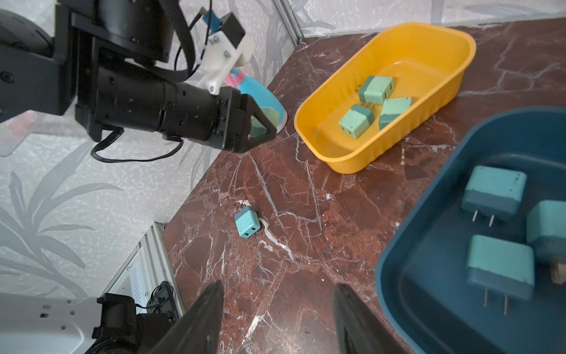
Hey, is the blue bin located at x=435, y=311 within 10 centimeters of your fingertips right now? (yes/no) no
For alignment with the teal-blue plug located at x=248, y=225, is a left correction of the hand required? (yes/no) yes
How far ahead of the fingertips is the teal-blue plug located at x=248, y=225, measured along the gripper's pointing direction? approximately 23.8 centimeters
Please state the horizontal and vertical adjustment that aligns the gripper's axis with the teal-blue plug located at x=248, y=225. 5.5 centimeters left and 15.6 centimeters down
